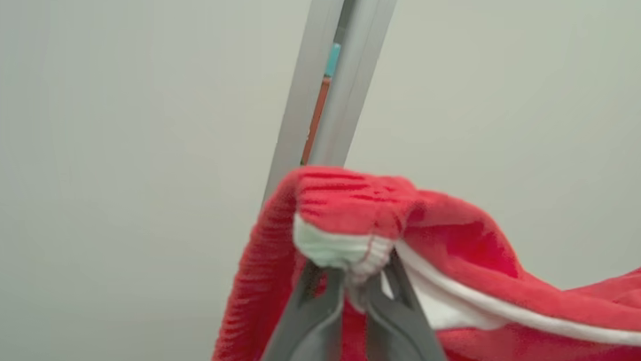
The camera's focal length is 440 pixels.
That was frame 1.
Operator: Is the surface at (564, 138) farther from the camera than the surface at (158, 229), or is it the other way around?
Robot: the surface at (564, 138)
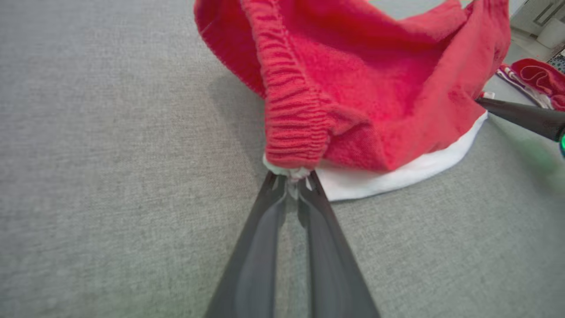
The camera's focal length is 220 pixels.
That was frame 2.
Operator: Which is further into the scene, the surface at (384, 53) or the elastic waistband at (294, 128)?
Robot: the surface at (384, 53)
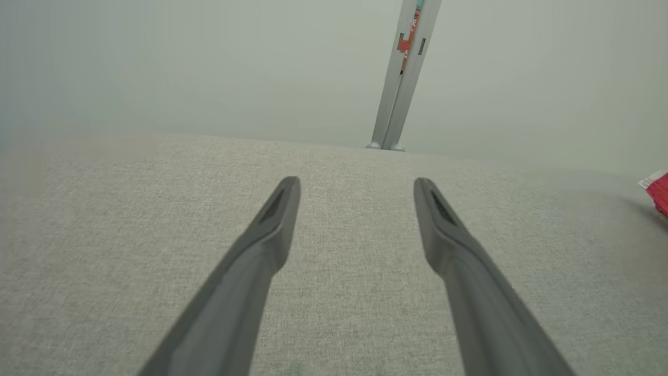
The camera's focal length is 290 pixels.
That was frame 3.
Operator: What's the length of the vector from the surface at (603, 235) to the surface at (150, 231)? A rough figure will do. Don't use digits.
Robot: forty-six centimetres
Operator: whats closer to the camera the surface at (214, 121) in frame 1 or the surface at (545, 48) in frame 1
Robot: the surface at (214, 121) in frame 1
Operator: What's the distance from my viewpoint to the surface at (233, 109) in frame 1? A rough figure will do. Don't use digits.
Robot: forty-two centimetres
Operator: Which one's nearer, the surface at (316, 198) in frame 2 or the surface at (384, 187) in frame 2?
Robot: the surface at (316, 198) in frame 2
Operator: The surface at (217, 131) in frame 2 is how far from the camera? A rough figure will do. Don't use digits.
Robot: thirteen centimetres
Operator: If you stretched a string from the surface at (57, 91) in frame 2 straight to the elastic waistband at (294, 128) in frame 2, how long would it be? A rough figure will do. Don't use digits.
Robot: fourteen centimetres
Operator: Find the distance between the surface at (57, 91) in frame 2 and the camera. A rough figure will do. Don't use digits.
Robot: twelve centimetres
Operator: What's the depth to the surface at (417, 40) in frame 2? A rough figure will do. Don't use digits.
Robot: fifteen centimetres
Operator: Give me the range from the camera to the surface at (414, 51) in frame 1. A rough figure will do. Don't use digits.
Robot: forty-seven centimetres
